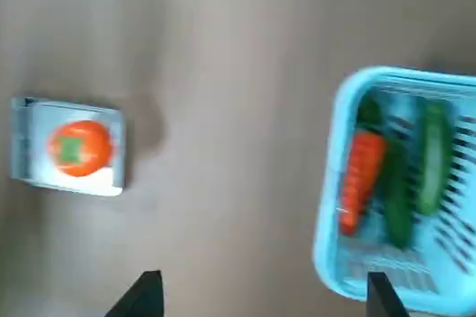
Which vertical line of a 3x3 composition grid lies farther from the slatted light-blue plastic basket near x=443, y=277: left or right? left
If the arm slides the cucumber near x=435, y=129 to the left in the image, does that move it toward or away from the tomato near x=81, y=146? toward
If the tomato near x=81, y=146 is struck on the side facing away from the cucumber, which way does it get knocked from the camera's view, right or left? right
